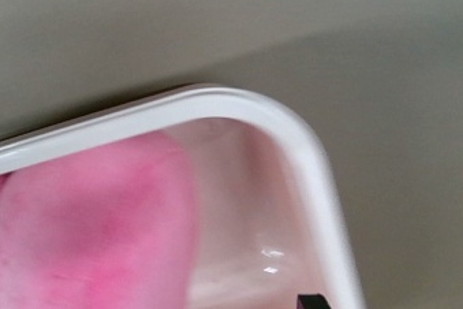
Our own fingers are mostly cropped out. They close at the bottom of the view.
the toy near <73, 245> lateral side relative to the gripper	Left.
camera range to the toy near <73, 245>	11.5 in.
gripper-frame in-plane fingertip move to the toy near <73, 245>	1.8 in to the left / 1.1 in down.
